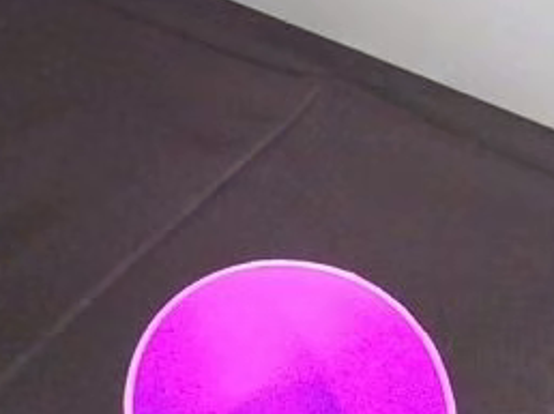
Give me the range from the camera to the point at [121, 24]. (Unit: mm) Digits only.
517
Give me the range from the camera to the point at [479, 33]. (Unit: mm) Digits only.
761
Give me the range from the camera to the point at [80, 18]. (Unit: mm) Digits only.
522
